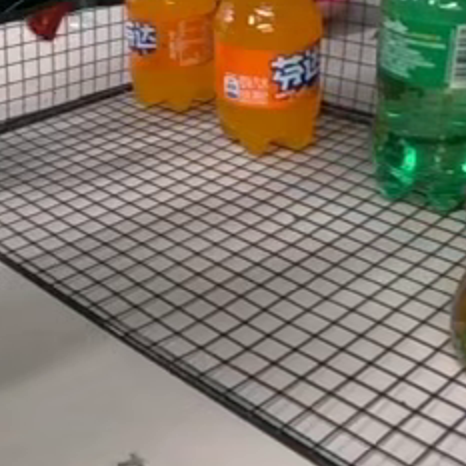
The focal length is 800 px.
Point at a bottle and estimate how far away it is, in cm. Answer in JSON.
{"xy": [269, 29], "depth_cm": 44.0}
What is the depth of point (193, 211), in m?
0.408
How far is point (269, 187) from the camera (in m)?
0.430
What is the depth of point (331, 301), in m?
0.331
